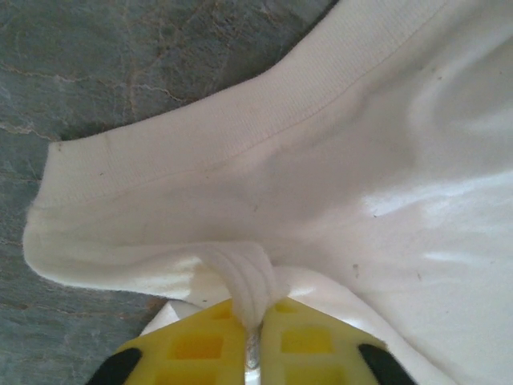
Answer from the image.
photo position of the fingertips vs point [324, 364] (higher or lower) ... Higher
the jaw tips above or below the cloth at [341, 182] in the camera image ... Below
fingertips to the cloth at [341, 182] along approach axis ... 4.4 cm
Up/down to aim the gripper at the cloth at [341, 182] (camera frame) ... Up
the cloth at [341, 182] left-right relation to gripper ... Right
